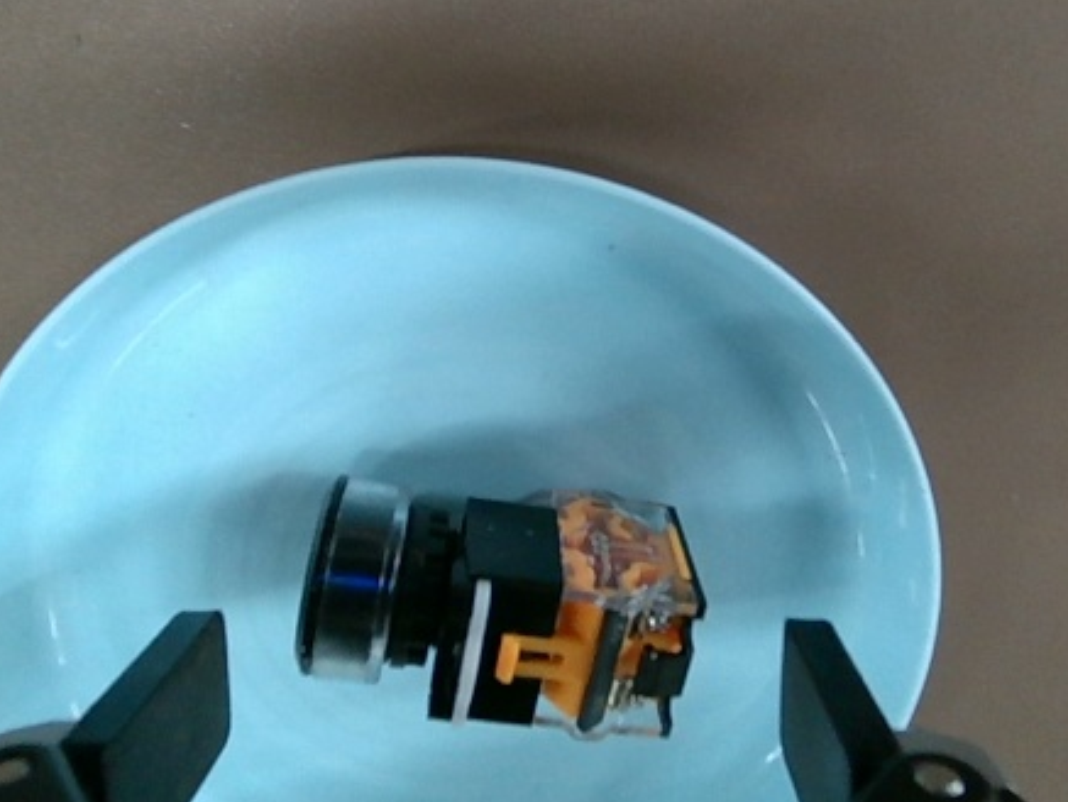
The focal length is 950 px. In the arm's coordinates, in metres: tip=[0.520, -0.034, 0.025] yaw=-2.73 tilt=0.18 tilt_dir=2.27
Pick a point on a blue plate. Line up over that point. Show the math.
Blue plate: at (490, 328)
Where the gripper would land: (513, 641)
Offset right in the picture ≈ -0.002 m
Offset up in the picture ≈ 0.048 m
Picture right, in the arm's axes = (cos(yaw), sin(yaw)) = (cos(-2.73), sin(-2.73)) = (-0.916, -0.400)
Picture up, in the arm's axes = (-sin(yaw), cos(yaw)) = (0.400, -0.916)
Move = offset right * picture right + offset up * picture up = -0.002 * (-0.916, -0.400) + 0.048 * (0.400, -0.916) = (0.021, -0.043) m
New position = tip + move = (0.520, -0.034) + (0.021, -0.043) = (0.541, -0.077) m
Length of the move = sqrt(0.021^2 + (-0.043)^2) = 0.048 m
Lined up already (within 0.02 m)? 0.048 >= 0.02, so no
